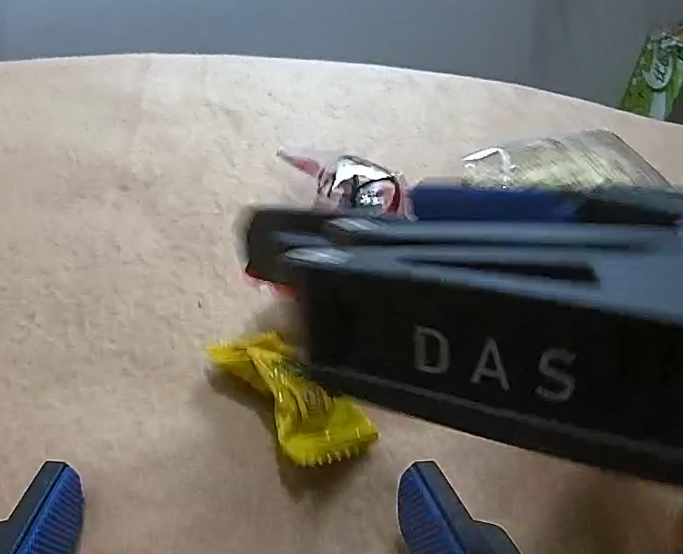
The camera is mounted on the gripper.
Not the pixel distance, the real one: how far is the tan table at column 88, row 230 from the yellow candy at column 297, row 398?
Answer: 9.9 centimeters.
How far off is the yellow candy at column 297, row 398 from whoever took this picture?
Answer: 13.0 centimeters.
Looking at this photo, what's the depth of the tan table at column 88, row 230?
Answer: 17.6 centimeters.
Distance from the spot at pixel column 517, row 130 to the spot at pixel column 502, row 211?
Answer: 19.0 centimeters.
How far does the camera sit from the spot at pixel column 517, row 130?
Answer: 31.4 centimeters.
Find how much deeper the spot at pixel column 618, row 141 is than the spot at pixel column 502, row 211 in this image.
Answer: 19.8 centimeters.
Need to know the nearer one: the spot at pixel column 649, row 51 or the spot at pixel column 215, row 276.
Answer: The spot at pixel column 215, row 276.
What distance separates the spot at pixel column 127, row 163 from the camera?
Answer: 20.9 centimeters.
